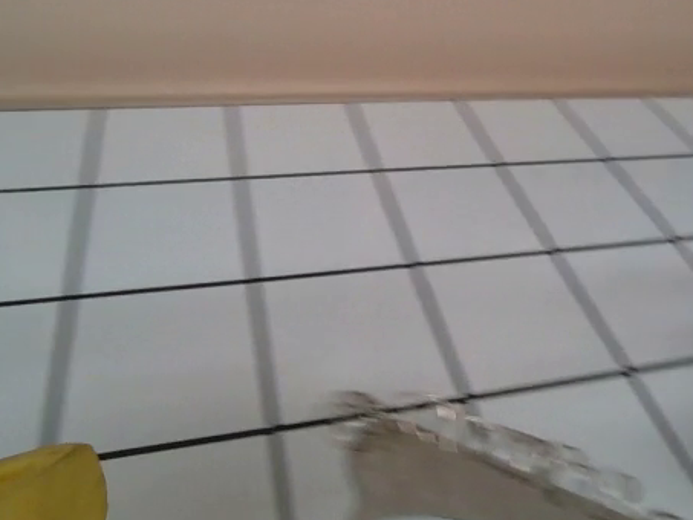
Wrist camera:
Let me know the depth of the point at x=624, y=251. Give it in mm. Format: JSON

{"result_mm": 407}

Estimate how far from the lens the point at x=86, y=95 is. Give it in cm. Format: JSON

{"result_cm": 50.9}

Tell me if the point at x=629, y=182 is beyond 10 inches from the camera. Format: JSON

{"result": true}

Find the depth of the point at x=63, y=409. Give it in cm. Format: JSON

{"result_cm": 29.6}

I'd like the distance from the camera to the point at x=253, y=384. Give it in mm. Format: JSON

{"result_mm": 312}

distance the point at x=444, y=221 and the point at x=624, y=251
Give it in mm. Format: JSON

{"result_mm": 128}

